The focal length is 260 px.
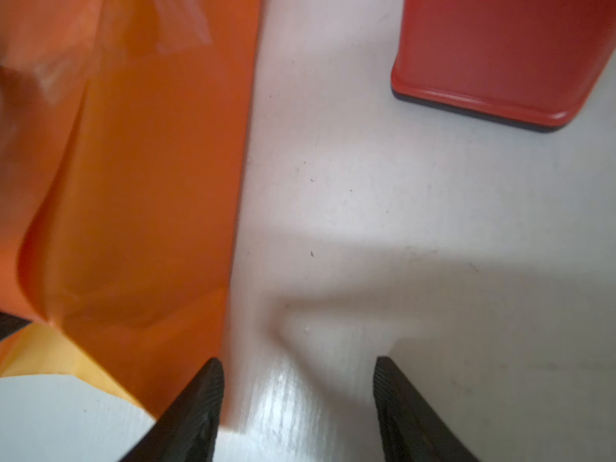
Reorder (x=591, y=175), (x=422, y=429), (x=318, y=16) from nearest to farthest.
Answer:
(x=422, y=429)
(x=591, y=175)
(x=318, y=16)

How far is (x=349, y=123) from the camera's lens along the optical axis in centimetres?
11.7

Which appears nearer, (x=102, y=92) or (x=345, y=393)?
(x=102, y=92)

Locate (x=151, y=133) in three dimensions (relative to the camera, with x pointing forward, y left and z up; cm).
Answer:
(8.7, 5.4, 3.2)

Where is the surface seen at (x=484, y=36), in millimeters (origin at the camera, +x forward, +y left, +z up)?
(73, -49, 51)

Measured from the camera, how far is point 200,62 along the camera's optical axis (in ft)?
0.341

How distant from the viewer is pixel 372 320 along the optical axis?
0.336 ft

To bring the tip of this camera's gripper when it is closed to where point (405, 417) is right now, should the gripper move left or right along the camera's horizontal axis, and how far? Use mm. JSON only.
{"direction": "right", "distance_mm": 28}

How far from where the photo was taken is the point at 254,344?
0.120m

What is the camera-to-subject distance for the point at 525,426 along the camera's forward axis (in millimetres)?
82

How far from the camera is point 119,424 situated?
14.2 centimetres

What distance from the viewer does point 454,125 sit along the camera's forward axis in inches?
3.99

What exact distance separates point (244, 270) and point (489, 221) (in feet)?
0.338

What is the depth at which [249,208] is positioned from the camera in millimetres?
131

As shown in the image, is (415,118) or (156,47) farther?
(415,118)

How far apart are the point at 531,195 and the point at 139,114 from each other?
13.4 cm

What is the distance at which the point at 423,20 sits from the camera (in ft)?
0.250

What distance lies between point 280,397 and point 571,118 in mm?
140

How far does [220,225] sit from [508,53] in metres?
0.117

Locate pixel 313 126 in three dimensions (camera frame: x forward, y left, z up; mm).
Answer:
(124, -3, 48)

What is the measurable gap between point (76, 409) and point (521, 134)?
0.266 meters

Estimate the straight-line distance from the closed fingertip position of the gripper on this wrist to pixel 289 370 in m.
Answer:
0.018

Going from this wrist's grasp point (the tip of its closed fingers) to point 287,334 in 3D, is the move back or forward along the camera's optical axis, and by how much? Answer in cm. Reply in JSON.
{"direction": "forward", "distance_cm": 1.9}

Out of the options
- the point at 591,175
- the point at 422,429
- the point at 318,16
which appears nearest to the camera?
the point at 422,429

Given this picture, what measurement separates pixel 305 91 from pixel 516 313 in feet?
0.398

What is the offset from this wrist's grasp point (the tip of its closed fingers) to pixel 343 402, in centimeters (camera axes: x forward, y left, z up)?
(0.7, -1.8, -1.4)
